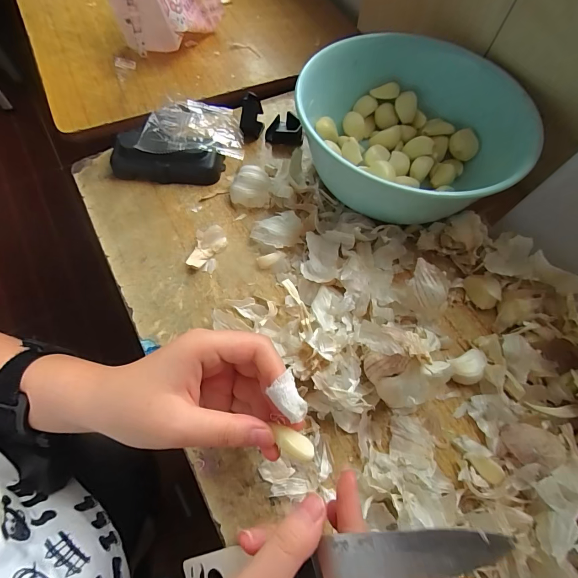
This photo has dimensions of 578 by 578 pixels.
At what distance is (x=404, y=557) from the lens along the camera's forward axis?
138 millimetres

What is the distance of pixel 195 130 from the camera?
29.1 centimetres

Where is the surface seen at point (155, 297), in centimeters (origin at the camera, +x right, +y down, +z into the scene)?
(-10.8, 0.7, 26.5)

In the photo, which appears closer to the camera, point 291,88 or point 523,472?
point 523,472

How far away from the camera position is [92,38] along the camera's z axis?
1.161ft

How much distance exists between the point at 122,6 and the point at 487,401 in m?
0.467

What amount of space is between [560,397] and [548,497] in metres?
0.069

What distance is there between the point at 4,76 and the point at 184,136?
40.39 inches

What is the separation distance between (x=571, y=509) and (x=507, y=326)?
0.118 m

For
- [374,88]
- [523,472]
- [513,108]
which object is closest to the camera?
[523,472]

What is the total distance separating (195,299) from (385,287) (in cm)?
15.5

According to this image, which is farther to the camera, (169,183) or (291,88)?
(291,88)

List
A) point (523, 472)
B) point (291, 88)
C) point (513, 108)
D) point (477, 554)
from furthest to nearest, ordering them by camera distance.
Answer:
point (291, 88) > point (513, 108) > point (523, 472) > point (477, 554)

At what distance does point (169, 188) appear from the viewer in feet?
1.013

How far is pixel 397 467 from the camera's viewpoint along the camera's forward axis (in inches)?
8.56

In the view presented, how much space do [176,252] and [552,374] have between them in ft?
1.001

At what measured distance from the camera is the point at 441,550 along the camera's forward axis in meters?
0.131

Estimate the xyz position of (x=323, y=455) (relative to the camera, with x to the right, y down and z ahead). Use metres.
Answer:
(0.024, 0.114, 0.224)

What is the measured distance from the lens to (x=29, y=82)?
918 mm

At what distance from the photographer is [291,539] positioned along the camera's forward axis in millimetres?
153

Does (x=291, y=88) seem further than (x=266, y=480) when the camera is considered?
Yes

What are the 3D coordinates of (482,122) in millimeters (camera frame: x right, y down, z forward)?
(173, -149, 292)

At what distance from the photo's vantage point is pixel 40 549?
19.9 centimetres
